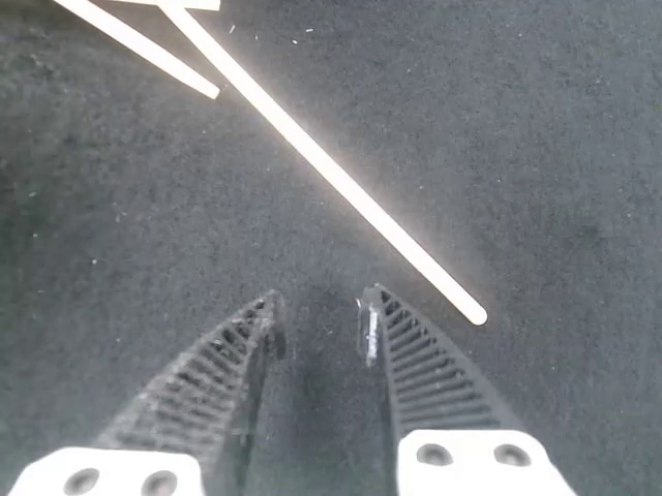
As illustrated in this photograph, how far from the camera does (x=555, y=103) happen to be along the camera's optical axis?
0.599 ft

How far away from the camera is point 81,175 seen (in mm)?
146

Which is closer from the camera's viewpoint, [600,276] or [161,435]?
[161,435]

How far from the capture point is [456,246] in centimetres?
16.3

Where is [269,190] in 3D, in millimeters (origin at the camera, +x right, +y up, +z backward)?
(-19, 18, -156)

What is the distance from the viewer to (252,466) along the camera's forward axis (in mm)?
138

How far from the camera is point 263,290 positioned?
148mm

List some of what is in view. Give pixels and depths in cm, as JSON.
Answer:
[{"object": "single chopstick", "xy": [331, 171], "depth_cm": 16.0}]

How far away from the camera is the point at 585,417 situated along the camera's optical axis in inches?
6.22

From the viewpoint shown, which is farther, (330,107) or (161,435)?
(330,107)

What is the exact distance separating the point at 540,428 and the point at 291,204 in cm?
11.0

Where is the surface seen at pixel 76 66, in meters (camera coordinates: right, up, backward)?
(-0.081, 0.058, -0.153)

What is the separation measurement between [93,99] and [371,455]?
5.61 inches

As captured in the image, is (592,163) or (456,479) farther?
(592,163)

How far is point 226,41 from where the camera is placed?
0.164 m

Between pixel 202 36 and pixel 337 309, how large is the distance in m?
0.104

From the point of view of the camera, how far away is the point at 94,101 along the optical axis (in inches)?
5.98

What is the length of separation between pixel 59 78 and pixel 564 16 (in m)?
0.192
